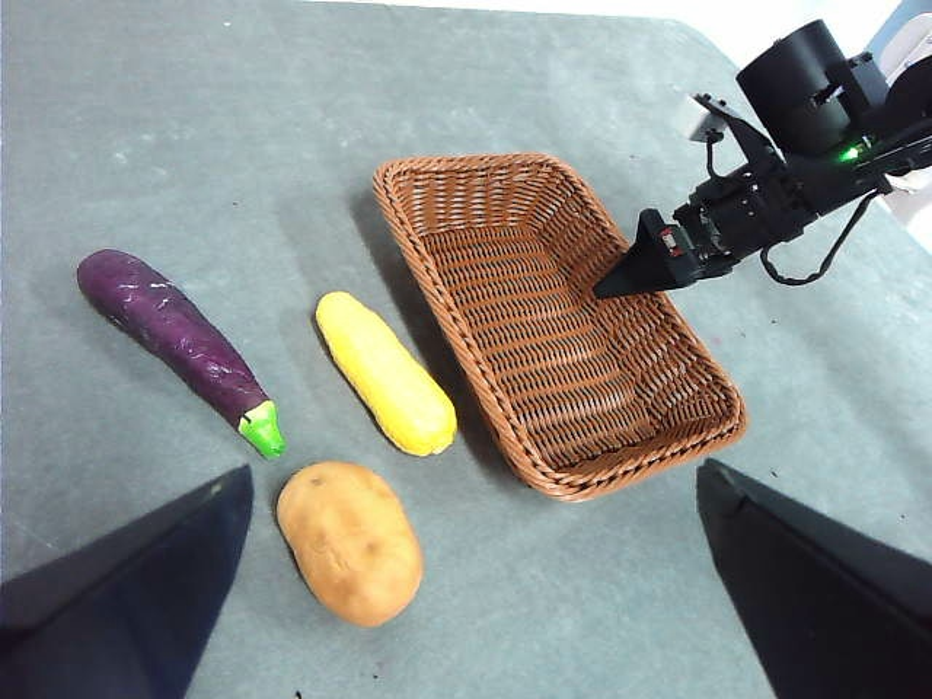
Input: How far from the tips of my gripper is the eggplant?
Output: The Euclidean distance from the gripper fingertips to the eggplant is 31.0 centimeters.
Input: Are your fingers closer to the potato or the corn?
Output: When the potato and the corn are compared by distance to the fingertips, the closer is the potato.
